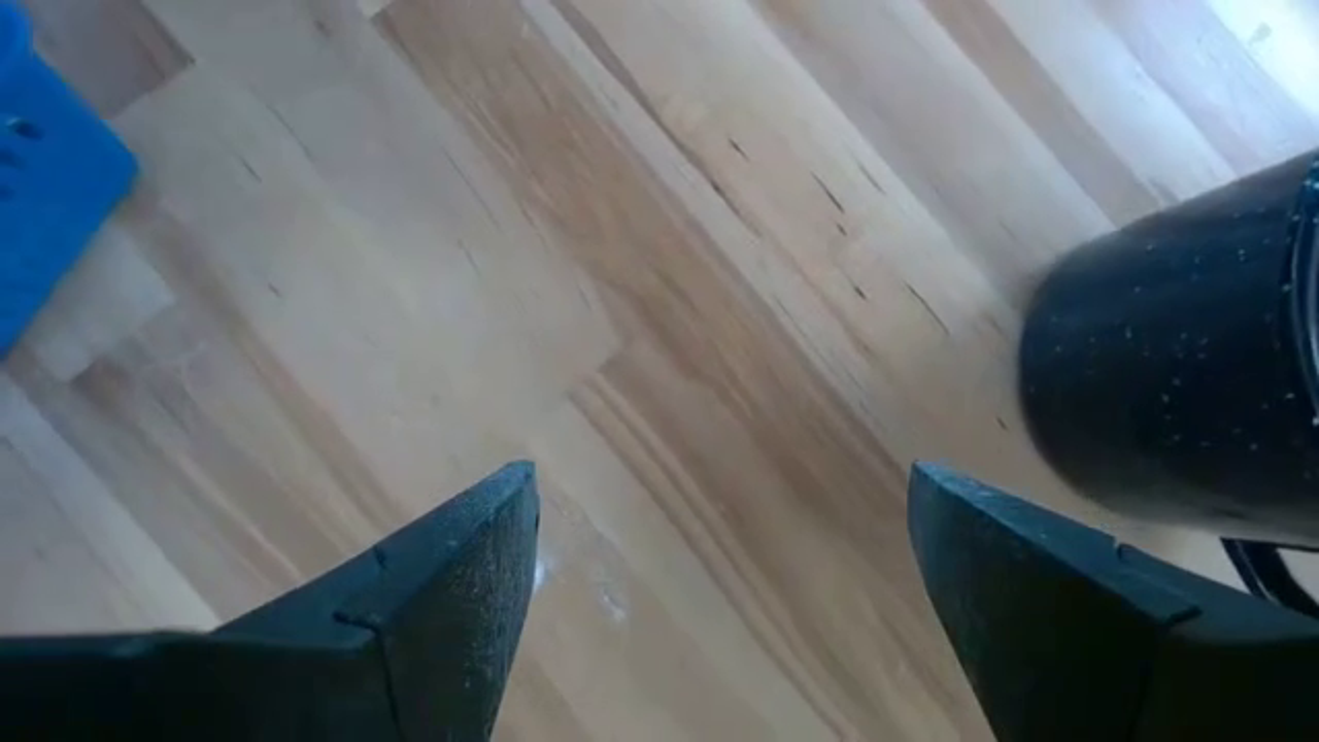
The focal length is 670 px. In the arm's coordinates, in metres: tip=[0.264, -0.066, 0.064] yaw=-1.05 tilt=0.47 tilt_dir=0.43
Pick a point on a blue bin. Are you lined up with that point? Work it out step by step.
Blue bin: at (66, 161)
Going straight down, the gripper lands at: (699, 471)
Error right in the picture: about -0.153 m
Error up in the picture: about 0.074 m
Picture right, in the arm's axes = (cos(yaw), sin(yaw)) = (cos(-1.05), sin(-1.05)) = (0.498, -0.867)
Picture up, in the arm's axes = (-sin(yaw), cos(yaw)) = (0.867, 0.498)
Move = error right * picture right + error up * picture up = -0.153 * (0.498, -0.867) + 0.074 * (0.867, 0.498) = (-0.012, 0.170) m
New position = tip + move = (0.264, -0.066) + (-0.012, 0.170) = (0.252, 0.104) m
Distance to move = sqrt((-0.012)^2 + 0.170^2) = 0.170 m
Lined up (within 0.02 m)? 0.170 >= 0.02, so no
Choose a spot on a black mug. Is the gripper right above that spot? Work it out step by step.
Black mug: at (1169, 378)
Going straight down, the gripper lands at: (699, 471)
Error right in the picture: about 0.098 m
Error up in the picture: about 0.021 m
Picture right, in the arm's axes = (cos(yaw), sin(yaw)) = (cos(-1.05), sin(-1.05)) = (0.498, -0.867)
Picture up, in the arm's axes = (-sin(yaw), cos(yaw)) = (0.867, 0.498)
Move = error right * picture right + error up * picture up = 0.098 * (0.498, -0.867) + 0.021 * (0.867, 0.498) = (0.067, -0.075) m
New position = tip + move = (0.264, -0.066) + (0.067, -0.075) = (0.331, -0.141) m
Distance to move = sqrt(0.067^2 + (-0.075)^2) = 0.101 m
Lined up (within 0.02 m)? 0.101 >= 0.02, so no
